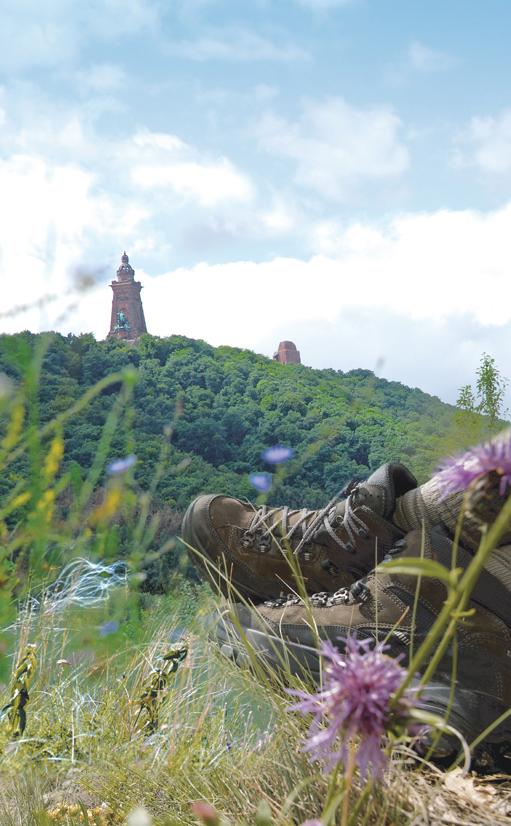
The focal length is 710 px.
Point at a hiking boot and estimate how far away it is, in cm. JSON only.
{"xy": [296, 530], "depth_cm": 73.2}
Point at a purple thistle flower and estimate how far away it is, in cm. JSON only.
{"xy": [356, 705], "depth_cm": 28.8}
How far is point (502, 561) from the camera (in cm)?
59.0
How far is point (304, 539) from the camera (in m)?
0.705
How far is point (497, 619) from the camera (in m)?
0.593
